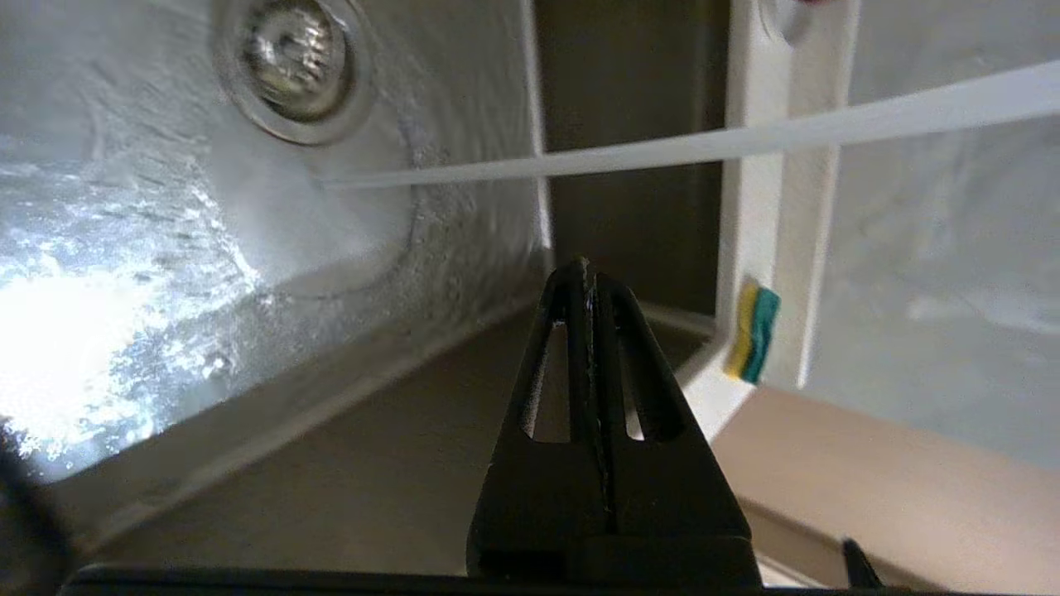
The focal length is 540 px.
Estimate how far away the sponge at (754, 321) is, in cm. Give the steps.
Actual size ≈ 9.5 cm
Edge pixels: (741, 379), (763, 285)
Size in the image = √((763 - 741)² + (379 - 285)²) = 97 px
Distance = focal length × actual size / size in the image = 540 × 9.5 / 97 = 52.9 cm
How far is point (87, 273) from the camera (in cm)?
34.7
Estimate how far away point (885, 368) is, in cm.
56.5
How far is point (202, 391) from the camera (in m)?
0.411
